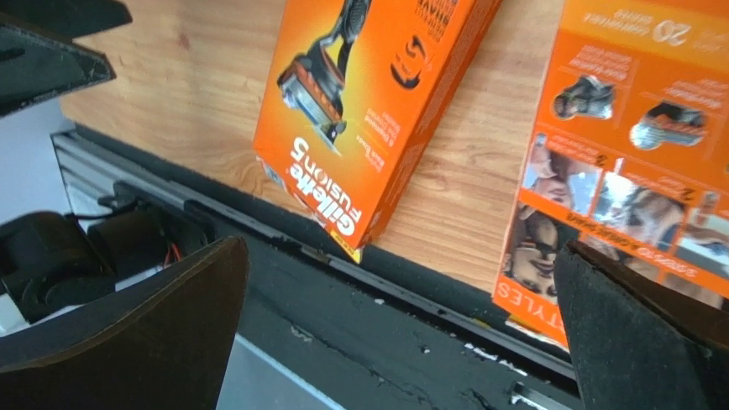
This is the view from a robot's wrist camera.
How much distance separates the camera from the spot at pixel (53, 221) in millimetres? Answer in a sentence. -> The depth of the spot at pixel (53, 221) is 490 mm.
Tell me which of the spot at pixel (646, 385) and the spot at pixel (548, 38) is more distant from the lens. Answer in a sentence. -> Between the spot at pixel (646, 385) and the spot at pixel (548, 38), the object deeper in the scene is the spot at pixel (548, 38).
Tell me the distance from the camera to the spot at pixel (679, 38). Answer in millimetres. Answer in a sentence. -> The spot at pixel (679, 38) has a depth from the camera of 164 mm.
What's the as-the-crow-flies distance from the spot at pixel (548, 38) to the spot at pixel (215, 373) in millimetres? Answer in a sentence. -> The distance separating the spot at pixel (548, 38) and the spot at pixel (215, 373) is roughly 181 mm.
